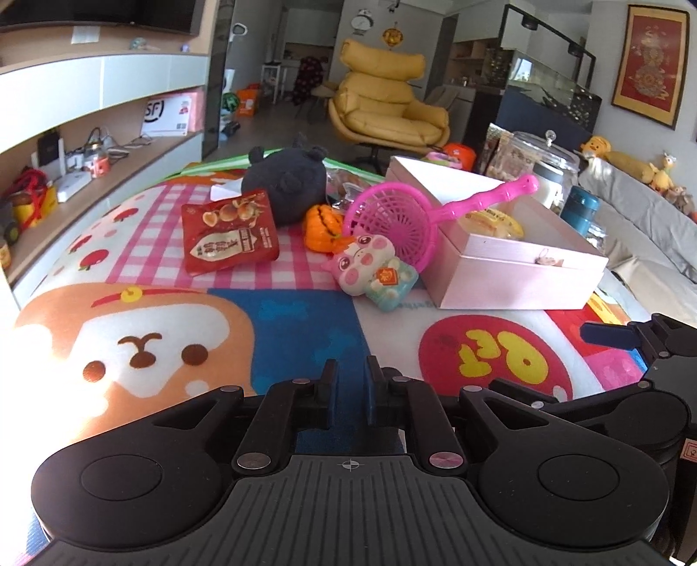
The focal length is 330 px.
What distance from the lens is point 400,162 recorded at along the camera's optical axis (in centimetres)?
37.1

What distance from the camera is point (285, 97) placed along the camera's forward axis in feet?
14.090

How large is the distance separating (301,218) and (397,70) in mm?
2304

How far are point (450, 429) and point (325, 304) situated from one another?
0.170 m

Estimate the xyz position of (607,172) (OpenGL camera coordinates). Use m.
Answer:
(1.764, 0.788, -1.598)

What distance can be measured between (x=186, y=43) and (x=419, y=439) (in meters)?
2.249

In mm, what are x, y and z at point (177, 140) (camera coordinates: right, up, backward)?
(-941, 806, -1481)

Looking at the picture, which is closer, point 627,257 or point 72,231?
point 72,231

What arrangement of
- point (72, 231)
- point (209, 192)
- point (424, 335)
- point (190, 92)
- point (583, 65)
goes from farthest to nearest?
point (583, 65) > point (190, 92) > point (72, 231) > point (209, 192) > point (424, 335)

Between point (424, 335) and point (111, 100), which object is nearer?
point (424, 335)

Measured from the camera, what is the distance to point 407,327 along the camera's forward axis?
23.2 centimetres

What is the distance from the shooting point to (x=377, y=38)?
4109mm

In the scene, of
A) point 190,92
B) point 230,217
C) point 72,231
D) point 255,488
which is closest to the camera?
point 255,488

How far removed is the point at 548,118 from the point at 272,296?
99.44 inches

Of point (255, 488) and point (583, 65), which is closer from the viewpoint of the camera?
point (255, 488)

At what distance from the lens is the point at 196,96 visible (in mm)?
1526

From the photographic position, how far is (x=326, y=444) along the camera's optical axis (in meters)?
0.148

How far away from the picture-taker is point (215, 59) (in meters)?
1.689

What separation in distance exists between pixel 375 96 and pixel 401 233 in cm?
218.5

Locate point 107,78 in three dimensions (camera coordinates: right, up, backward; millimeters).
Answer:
(-831, 722, -711)

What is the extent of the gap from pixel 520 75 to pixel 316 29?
4344 millimetres

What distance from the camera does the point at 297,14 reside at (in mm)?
4166

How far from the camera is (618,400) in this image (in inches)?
4.45
